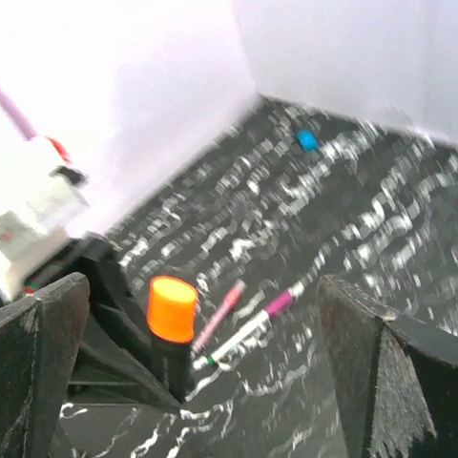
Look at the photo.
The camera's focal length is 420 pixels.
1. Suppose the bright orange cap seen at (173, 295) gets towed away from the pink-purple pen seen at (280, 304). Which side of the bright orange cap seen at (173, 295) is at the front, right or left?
left
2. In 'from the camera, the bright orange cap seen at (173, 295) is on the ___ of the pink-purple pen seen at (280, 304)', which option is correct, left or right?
left
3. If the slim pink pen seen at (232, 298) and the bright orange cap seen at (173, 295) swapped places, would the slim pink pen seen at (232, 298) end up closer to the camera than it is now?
yes
